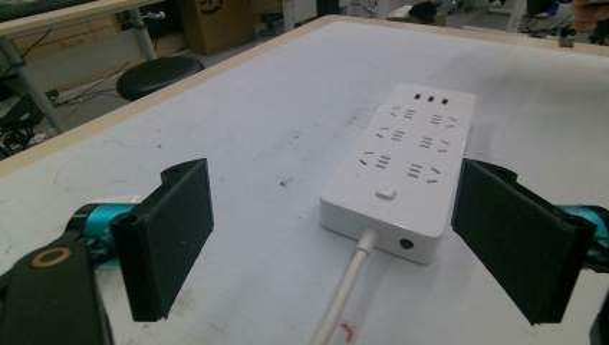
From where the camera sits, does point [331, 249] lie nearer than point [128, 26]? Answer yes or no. yes
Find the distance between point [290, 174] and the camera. 0.29 meters
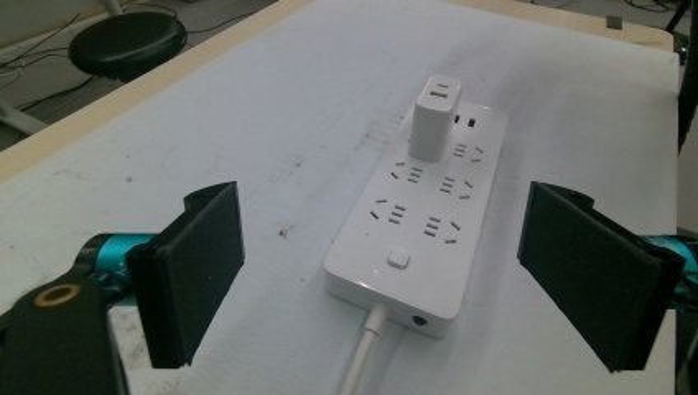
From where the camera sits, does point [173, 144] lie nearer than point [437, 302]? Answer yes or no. no
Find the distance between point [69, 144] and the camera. 0.36 meters
